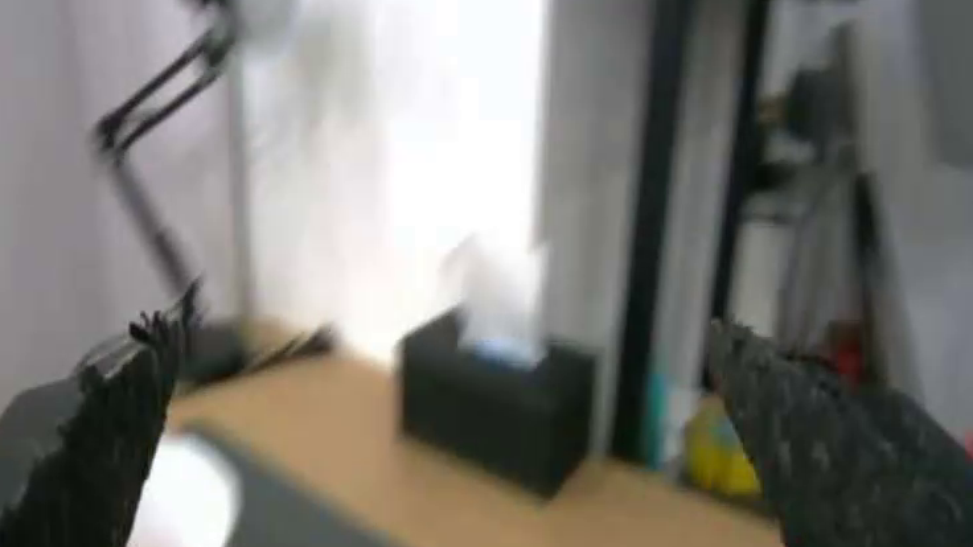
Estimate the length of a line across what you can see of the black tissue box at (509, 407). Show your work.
True size ≈ 22.0 cm
Opposite edges: (400, 373), (589, 432)
Size in the image = √((589 − 400)² + (432 − 373)²) = 198 px
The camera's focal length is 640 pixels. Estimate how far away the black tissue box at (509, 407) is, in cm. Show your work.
Distance from the camera = focal length × true size / size in the image = 640 × 22.0 / 198 = 71.1 cm
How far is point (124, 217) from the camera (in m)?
1.233
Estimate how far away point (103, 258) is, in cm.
126.9
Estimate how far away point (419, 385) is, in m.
0.756
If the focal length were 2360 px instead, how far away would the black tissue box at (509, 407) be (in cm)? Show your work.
Distance from the camera = focal length × true size / size in the image = 2360 × 22.0 / 198 = 262.2 cm
